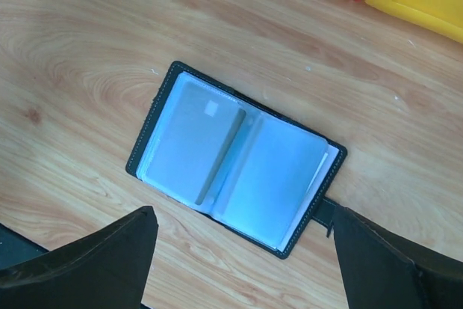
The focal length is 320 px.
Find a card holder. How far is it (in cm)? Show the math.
Location: (232, 158)
Opposite edges: (147, 116), (318, 205)
Apparent size = sqrt((318 - 147)^2 + (205 - 116)^2) = 193 px
Real size ≈ 15.8 cm
Distance = focal length * real size / apparent size = 320 * 15.8 / 193 = 26.2 cm
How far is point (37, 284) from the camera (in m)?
0.067
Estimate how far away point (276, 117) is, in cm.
24.8
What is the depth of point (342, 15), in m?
0.237
